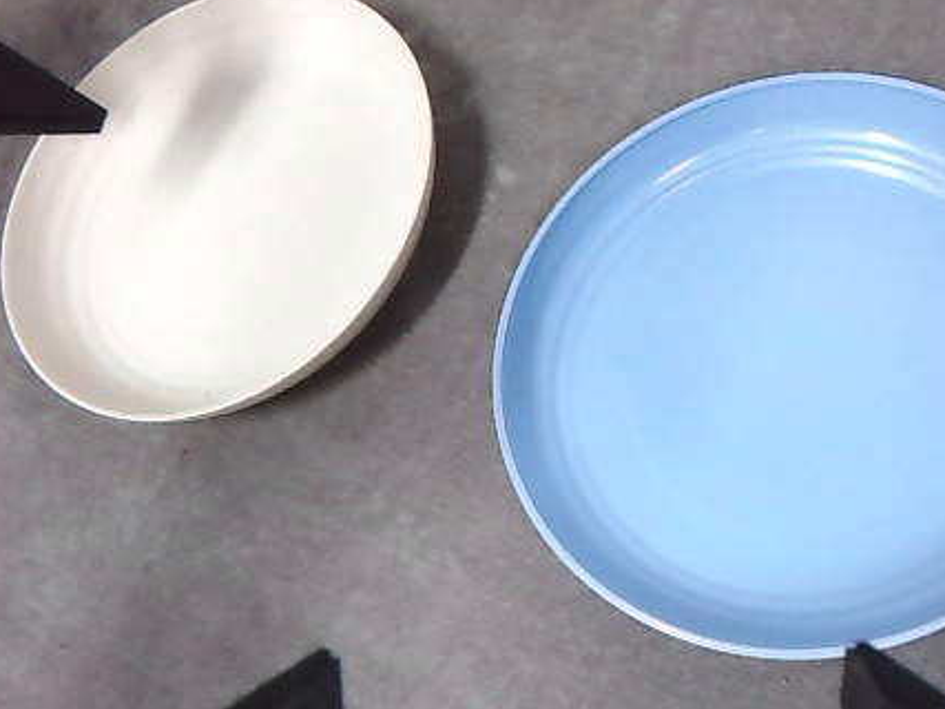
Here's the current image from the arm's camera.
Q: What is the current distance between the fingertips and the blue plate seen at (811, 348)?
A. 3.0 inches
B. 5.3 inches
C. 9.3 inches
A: C
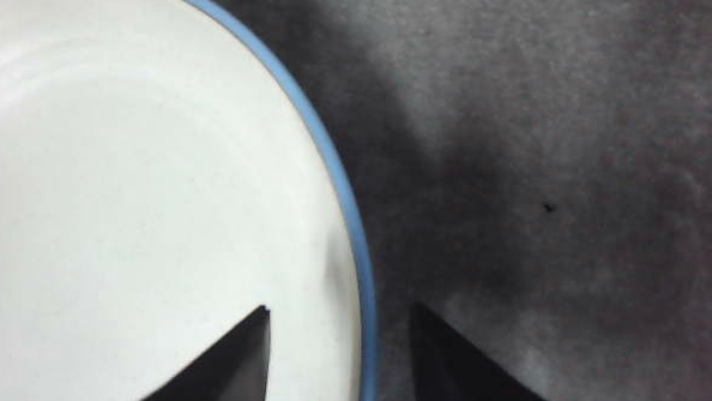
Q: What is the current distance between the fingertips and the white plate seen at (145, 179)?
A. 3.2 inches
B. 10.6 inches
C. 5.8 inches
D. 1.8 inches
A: A
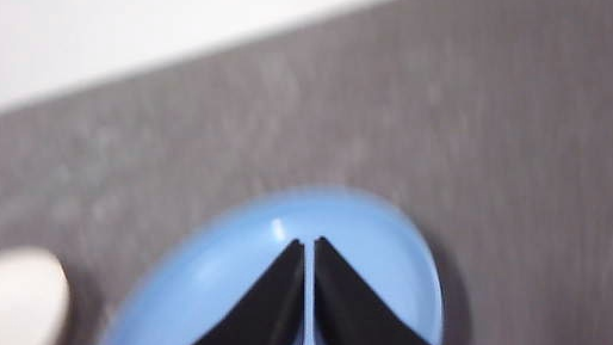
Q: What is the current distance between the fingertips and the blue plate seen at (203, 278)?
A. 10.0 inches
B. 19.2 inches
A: A
